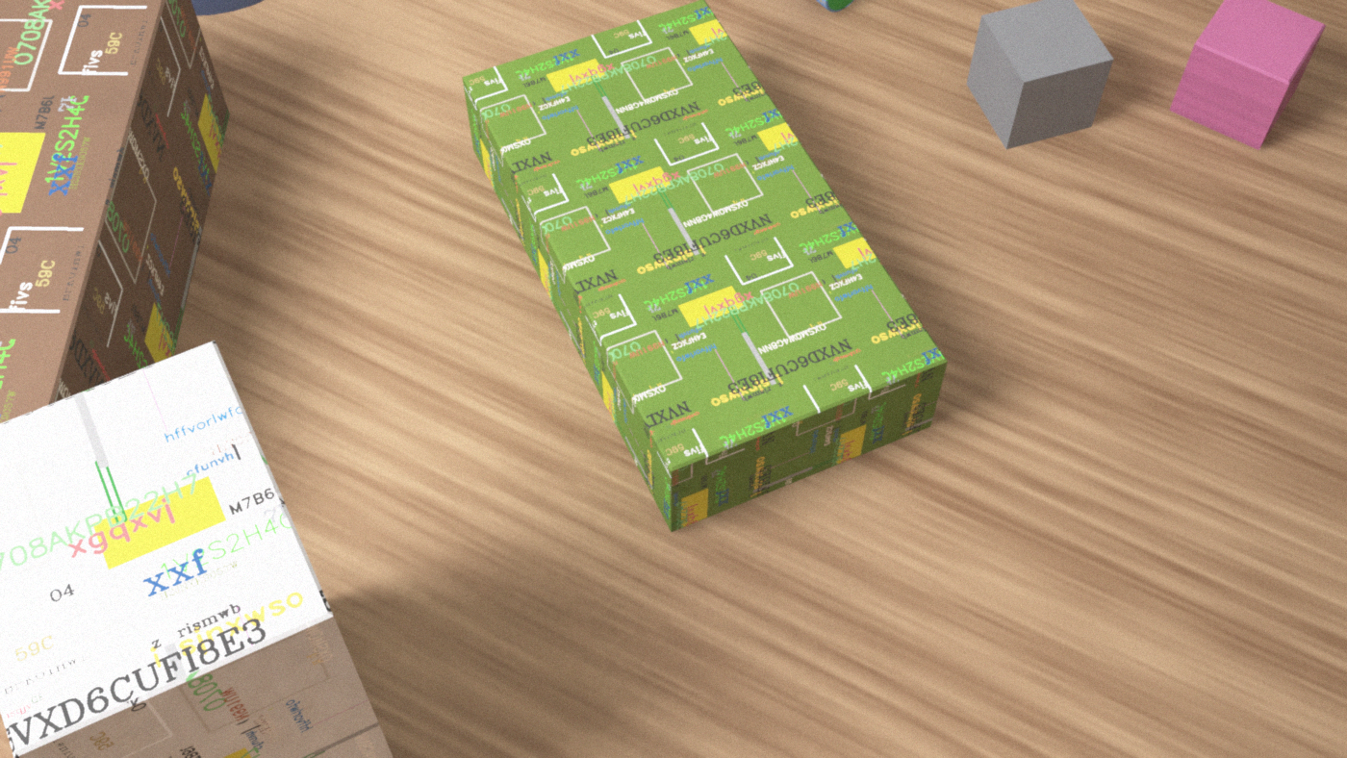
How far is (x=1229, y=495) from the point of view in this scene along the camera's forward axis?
18.94 inches

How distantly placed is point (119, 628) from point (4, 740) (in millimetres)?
156

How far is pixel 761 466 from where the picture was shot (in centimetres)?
46.4

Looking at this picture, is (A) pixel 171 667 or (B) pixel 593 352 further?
(B) pixel 593 352

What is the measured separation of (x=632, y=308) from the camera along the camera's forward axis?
0.47m

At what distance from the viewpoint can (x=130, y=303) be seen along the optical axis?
0.47m

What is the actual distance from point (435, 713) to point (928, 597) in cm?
14.7

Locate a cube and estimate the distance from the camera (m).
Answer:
[1246,68], 0.536 m

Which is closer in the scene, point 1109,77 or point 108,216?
point 108,216

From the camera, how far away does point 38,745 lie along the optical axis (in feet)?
0.98

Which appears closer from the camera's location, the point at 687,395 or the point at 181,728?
the point at 181,728

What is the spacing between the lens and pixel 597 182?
1.641 ft

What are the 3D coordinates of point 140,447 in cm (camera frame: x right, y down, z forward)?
(-11.3, 1.5, 33.4)

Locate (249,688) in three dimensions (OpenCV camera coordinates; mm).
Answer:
(-86, 63, 320)

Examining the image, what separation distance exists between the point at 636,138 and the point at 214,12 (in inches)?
7.57

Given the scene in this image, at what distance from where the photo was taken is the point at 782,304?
0.47 meters

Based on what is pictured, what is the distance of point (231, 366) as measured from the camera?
0.51 metres

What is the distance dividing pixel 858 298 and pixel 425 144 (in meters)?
0.18
